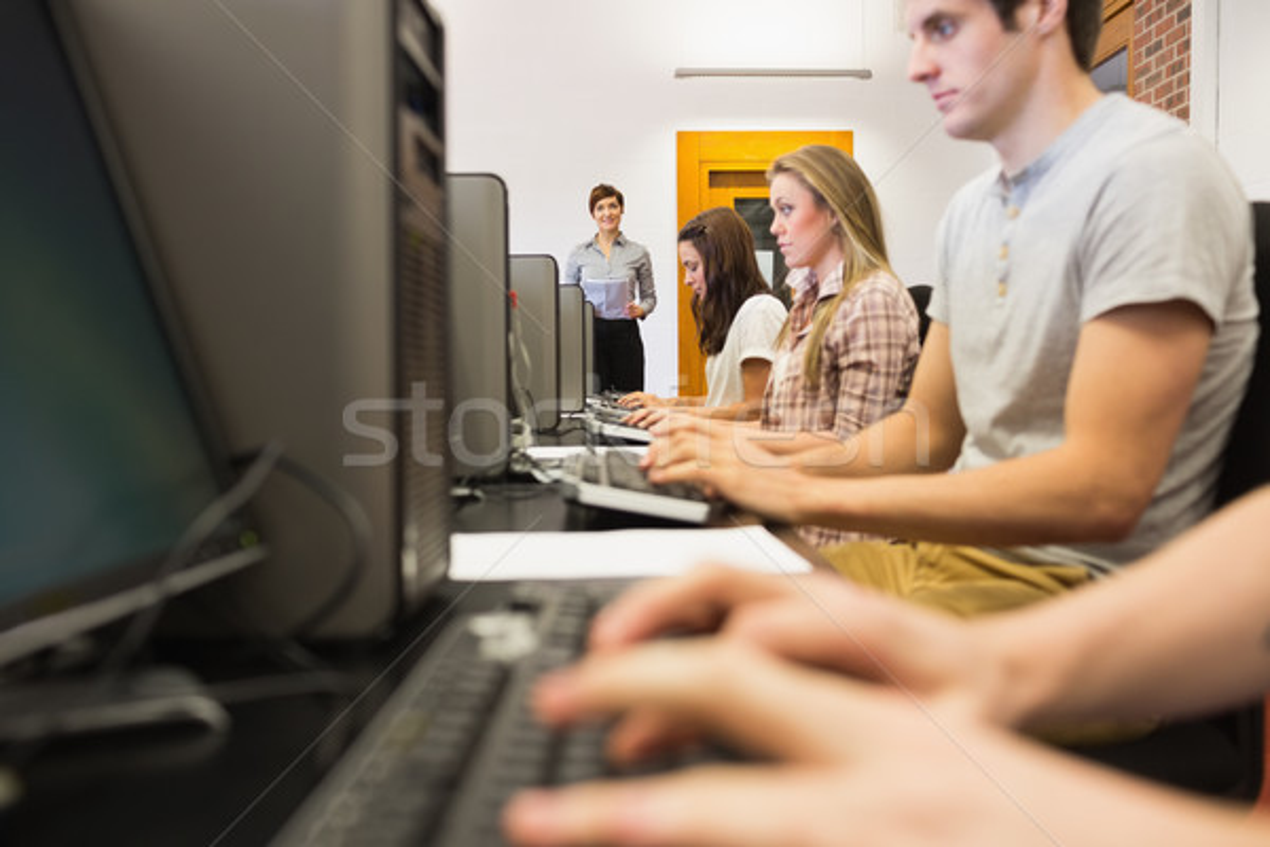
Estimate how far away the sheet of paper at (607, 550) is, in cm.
77.4
